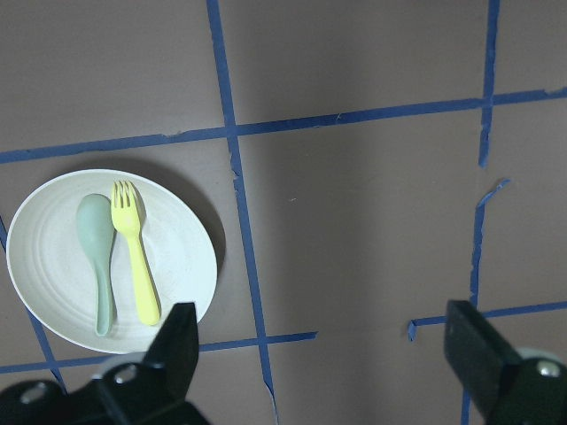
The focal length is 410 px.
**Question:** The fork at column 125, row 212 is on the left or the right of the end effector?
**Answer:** Left

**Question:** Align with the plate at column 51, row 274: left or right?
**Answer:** Left

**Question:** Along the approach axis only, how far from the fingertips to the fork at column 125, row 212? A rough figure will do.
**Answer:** About 23 cm

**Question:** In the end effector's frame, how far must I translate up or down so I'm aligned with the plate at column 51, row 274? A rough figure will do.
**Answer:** Down: 8 cm

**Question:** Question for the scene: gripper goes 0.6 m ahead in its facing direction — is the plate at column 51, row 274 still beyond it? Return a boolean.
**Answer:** False

